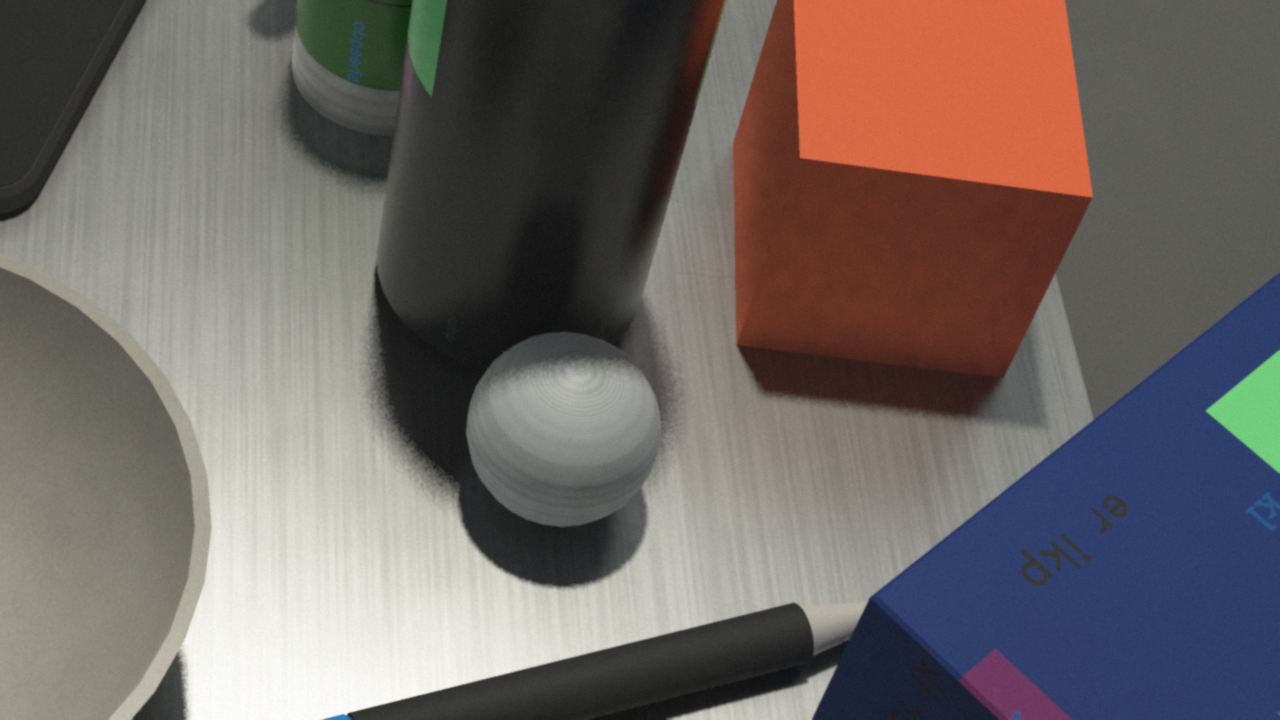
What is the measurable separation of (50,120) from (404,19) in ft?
0.270

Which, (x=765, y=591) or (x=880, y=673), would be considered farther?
(x=765, y=591)

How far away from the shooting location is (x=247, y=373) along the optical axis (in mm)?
506

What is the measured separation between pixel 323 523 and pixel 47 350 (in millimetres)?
67

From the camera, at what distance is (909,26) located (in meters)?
0.517

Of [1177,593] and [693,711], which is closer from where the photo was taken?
[1177,593]

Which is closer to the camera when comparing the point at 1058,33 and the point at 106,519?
the point at 106,519

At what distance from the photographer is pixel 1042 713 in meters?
0.408

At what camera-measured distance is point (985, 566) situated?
1.394ft

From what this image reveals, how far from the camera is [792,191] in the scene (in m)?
0.494

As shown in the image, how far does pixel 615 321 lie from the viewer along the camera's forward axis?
512mm

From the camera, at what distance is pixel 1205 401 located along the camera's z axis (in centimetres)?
45.9

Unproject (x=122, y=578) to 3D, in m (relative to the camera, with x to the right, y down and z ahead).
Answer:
(-0.097, 0.041, 0.446)

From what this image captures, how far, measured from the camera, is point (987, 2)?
0.526 metres

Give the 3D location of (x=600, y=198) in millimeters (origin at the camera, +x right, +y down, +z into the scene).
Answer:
(-8, -32, 470)

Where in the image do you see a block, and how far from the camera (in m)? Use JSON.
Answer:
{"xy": [906, 179], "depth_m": 0.491}

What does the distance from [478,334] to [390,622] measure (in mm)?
66

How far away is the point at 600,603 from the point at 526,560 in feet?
0.059
